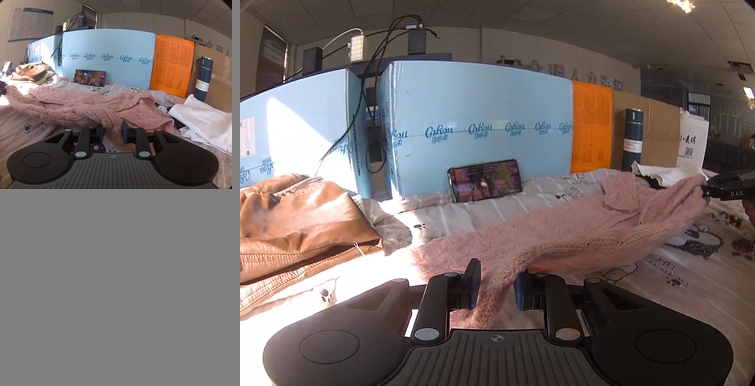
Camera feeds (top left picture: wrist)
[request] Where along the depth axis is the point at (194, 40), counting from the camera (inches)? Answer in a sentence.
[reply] In this image, the depth of the point at (194, 40) is roughly 95.0 inches.
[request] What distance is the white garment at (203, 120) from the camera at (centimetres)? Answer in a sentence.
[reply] The white garment at (203, 120) is at a depth of 20.9 centimetres.
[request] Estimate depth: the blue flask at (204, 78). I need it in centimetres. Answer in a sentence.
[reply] The distance between the lens and the blue flask at (204, 78) is 32.4 centimetres.
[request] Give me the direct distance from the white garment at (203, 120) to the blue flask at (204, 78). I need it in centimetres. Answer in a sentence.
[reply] The distance of the white garment at (203, 120) from the blue flask at (204, 78) is about 22.6 centimetres.
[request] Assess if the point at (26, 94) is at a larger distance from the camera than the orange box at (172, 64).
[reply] no
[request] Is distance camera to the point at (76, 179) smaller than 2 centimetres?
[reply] no
